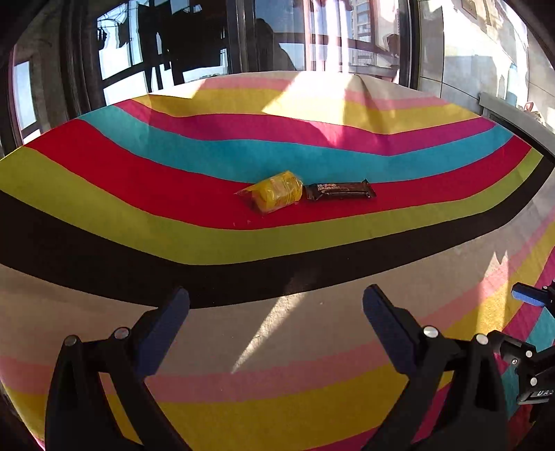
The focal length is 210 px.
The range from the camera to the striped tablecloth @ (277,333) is 15.2 cm.
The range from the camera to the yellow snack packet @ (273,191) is 23.2 cm.
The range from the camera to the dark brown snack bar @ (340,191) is 27.0 cm.
